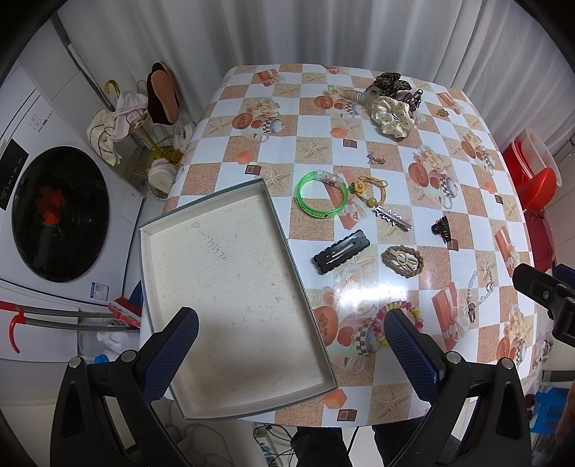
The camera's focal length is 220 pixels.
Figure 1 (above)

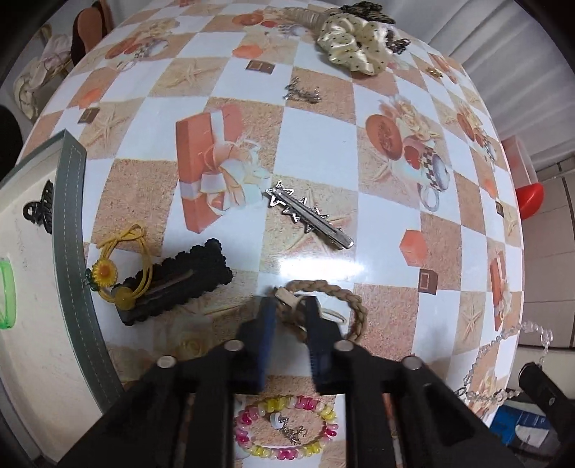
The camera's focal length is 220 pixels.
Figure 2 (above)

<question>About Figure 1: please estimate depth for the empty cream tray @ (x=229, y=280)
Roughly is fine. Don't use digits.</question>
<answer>Twenty-nine centimetres.</answer>
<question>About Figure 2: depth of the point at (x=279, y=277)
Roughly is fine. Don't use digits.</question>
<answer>Fourteen centimetres.</answer>
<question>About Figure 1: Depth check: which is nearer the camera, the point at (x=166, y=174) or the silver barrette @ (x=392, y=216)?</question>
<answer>The silver barrette @ (x=392, y=216).</answer>
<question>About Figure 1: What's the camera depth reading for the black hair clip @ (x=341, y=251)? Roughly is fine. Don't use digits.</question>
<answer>Twenty-nine centimetres.</answer>
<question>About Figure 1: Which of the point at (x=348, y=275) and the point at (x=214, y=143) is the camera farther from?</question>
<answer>The point at (x=214, y=143).</answer>
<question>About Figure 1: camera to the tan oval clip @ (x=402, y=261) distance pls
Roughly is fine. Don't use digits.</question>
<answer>Twenty-nine centimetres.</answer>
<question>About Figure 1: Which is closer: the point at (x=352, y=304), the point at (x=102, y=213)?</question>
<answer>The point at (x=352, y=304).</answer>
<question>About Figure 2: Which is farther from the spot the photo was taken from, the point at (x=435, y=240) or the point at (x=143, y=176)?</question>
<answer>The point at (x=435, y=240).</answer>
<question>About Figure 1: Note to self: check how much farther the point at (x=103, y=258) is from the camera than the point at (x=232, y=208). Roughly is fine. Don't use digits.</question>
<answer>Thirty-eight centimetres.</answer>
